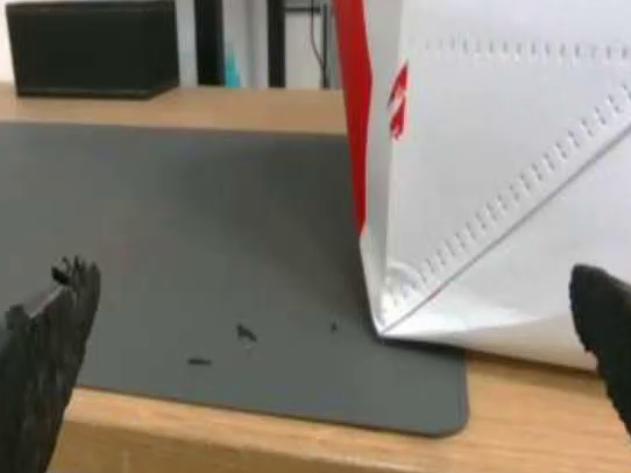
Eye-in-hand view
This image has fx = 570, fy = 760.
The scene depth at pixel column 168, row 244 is 37 cm.
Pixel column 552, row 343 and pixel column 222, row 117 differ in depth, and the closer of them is pixel column 552, row 343.
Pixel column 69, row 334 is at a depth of 11 cm.
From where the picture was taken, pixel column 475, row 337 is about 25 cm away.
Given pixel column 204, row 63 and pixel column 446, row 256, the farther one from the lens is pixel column 204, row 63.
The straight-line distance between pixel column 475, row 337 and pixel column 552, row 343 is 3 cm.
